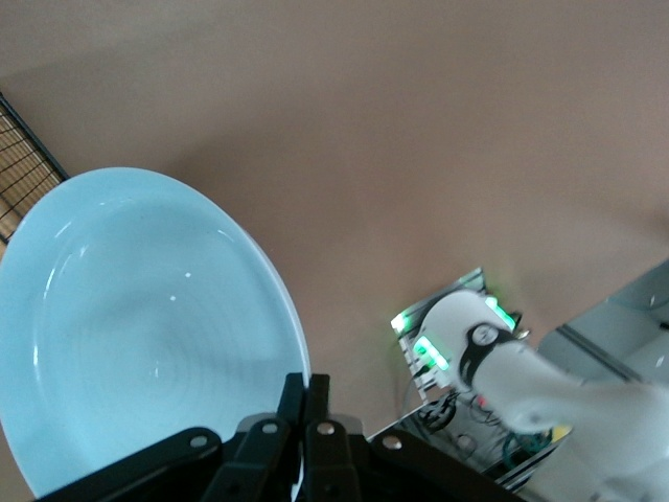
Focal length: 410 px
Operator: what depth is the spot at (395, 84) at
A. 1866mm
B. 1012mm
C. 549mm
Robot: C.
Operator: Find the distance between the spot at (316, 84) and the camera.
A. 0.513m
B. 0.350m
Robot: A.
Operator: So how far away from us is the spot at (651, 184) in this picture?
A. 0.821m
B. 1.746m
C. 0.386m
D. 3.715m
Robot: A.
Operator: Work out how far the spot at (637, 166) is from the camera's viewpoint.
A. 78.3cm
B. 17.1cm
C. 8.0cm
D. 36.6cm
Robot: A.
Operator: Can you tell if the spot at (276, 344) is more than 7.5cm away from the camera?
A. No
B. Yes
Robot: B.
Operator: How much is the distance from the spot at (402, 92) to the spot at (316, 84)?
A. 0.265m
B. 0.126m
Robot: B.
